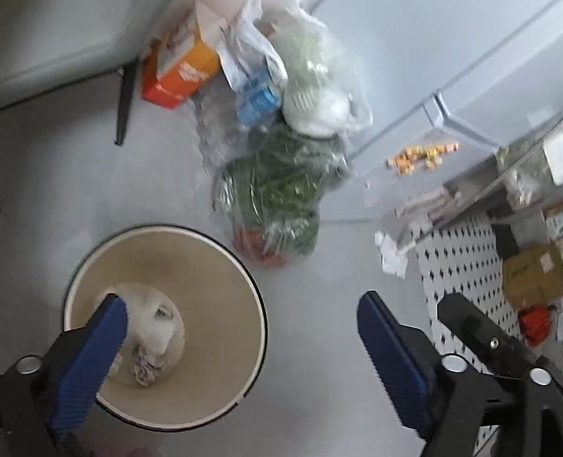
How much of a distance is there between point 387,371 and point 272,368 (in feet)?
2.766

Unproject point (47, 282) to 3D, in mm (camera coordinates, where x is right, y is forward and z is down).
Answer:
(-515, 611, 131)

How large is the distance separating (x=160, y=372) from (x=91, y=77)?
1.629 feet

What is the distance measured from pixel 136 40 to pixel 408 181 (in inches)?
30.91

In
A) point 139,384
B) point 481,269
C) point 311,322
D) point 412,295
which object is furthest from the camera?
point 481,269

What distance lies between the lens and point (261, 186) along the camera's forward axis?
0.783 metres

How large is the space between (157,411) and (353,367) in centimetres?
81.2

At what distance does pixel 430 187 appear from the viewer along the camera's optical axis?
1.071 meters

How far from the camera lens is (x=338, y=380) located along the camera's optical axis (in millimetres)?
975

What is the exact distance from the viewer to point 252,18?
2.256ft

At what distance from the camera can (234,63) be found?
752 mm

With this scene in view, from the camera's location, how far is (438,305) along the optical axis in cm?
16.5

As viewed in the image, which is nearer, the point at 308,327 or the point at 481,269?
the point at 308,327

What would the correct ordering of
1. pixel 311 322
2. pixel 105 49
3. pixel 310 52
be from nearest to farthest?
pixel 105 49 → pixel 310 52 → pixel 311 322

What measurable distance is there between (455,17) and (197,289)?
0.712 metres

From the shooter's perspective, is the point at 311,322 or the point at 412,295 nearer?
the point at 311,322

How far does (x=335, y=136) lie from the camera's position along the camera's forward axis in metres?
0.726

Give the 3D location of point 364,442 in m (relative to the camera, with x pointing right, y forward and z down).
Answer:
(0.307, 0.962, 0.734)

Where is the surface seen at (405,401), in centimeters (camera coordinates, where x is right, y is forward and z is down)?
(3.7, 8.2, 4.9)

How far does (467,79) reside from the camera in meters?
0.536

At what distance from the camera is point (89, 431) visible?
554 mm

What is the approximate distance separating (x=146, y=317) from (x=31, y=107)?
65.1 centimetres

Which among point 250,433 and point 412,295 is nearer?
point 250,433
